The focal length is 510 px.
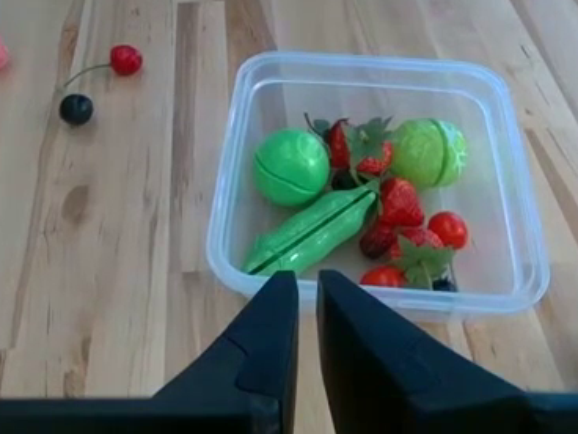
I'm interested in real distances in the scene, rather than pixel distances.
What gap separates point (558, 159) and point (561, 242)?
0.081m

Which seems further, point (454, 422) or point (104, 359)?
point (104, 359)

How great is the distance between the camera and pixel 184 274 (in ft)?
1.157

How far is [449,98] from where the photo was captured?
1.284ft

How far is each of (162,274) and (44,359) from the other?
0.092 metres

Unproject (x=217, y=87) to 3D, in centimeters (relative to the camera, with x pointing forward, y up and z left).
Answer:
(45.6, 11.7, 6.5)

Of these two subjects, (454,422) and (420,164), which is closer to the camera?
(454,422)

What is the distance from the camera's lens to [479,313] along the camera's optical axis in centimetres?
28.7

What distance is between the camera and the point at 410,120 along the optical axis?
383 mm

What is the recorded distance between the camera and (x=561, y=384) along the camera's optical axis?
0.325m

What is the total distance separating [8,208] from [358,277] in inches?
10.51

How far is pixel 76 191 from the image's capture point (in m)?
0.387

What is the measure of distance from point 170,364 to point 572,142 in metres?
0.367

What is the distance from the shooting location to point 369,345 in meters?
0.073

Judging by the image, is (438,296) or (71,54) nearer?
(438,296)

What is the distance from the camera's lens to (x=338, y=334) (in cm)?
8.5

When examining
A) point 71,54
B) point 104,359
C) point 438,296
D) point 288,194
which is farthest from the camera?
point 71,54

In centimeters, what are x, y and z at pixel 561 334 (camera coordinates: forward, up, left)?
(34.3, -7.6, -17.6)

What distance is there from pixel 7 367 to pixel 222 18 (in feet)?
1.235

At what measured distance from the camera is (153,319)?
13.13 inches

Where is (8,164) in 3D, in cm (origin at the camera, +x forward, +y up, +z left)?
(39.8, 4.3, 22.9)

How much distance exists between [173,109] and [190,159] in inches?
2.38

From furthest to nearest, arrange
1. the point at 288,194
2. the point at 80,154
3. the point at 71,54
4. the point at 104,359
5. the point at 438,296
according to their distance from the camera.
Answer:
1. the point at 71,54
2. the point at 80,154
3. the point at 288,194
4. the point at 104,359
5. the point at 438,296
